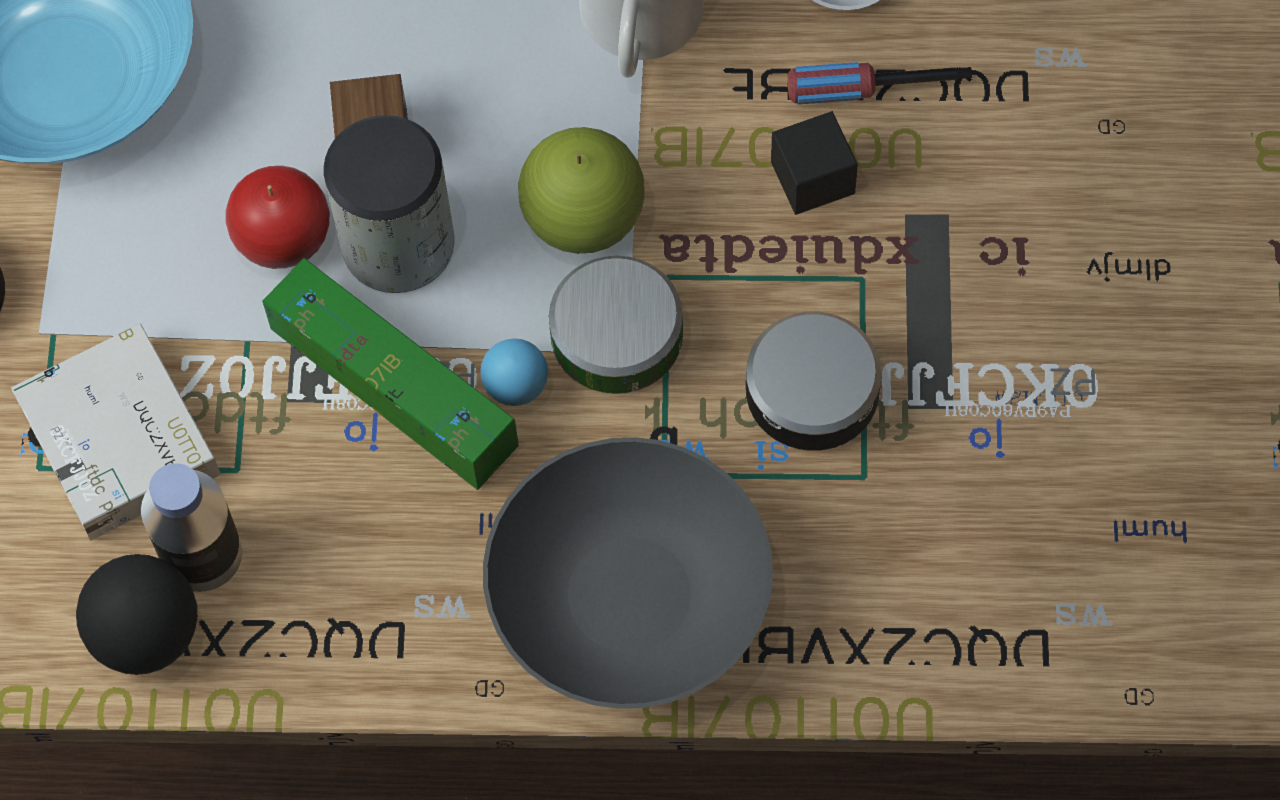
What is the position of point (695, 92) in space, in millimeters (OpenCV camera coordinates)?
(37, -205, 2054)

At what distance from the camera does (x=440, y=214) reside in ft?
6.357

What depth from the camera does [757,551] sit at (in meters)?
1.879

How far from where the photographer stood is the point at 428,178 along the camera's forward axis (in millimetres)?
1905

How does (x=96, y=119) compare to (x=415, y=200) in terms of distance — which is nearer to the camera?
(x=415, y=200)

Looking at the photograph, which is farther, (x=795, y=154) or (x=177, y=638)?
(x=795, y=154)

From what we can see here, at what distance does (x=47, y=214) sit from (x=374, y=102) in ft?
0.756

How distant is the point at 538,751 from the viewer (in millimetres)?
2515

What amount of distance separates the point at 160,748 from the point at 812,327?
0.835 meters

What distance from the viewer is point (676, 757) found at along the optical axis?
251.0 centimetres

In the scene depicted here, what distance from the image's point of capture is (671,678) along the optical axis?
1867 mm

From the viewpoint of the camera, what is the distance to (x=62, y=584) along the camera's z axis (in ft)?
6.296

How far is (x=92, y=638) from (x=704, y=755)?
781 mm

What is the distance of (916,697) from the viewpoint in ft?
6.159

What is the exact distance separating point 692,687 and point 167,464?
361mm

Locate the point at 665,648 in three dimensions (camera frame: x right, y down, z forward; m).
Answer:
(0.016, 0.152, 1.889)
